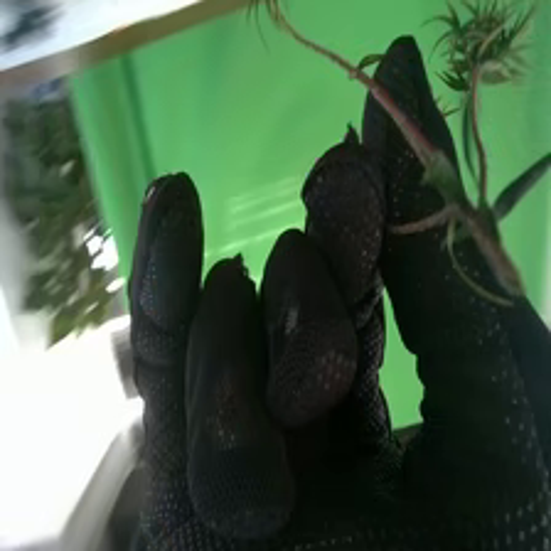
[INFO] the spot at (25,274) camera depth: 2.42 m
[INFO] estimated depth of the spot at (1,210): 2.27 m
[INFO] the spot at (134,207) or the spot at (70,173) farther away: The spot at (70,173)
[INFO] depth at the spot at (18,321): 2.38 m
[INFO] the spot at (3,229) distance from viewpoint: 2.27 m
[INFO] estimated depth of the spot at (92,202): 2.52 m
